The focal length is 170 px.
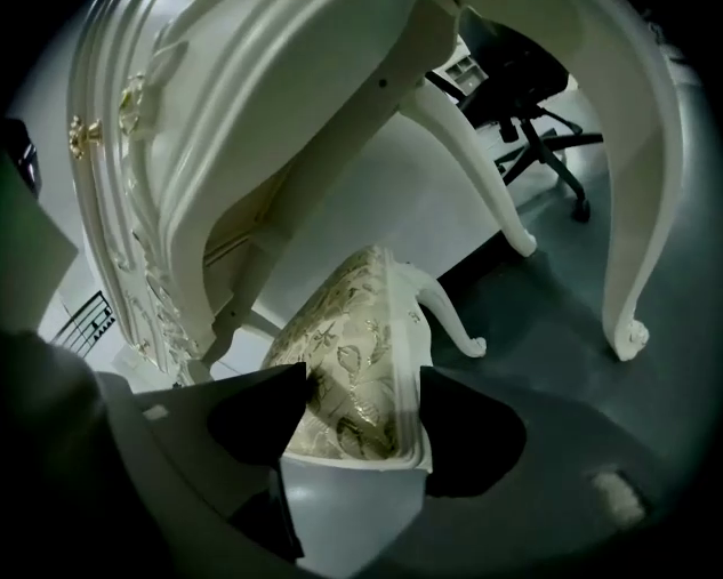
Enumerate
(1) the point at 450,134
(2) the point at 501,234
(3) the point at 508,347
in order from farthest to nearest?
(2) the point at 501,234 → (3) the point at 508,347 → (1) the point at 450,134

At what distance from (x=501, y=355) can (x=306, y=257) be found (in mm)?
636

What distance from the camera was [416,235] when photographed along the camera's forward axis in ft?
1.604

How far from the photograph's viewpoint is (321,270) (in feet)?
1.916

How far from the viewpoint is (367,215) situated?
46.4cm

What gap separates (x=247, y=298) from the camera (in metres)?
0.510

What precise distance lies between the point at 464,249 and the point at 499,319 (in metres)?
0.237

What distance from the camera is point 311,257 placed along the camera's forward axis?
0.556 m

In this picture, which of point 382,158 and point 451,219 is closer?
point 382,158

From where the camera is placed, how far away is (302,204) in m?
0.353

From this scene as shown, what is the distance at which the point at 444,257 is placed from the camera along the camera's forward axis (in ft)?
1.712

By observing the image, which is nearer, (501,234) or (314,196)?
(314,196)

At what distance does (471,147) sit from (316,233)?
457mm

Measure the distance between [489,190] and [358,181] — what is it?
32.6 cm

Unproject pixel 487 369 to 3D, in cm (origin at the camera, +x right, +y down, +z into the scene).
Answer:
(32.1, 20.6, 36.4)

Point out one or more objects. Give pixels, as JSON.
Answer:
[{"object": "black office chair", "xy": [521, 78]}]

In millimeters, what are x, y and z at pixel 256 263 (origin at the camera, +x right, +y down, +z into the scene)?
(-276, -68, 412)

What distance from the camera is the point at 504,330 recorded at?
0.379 m
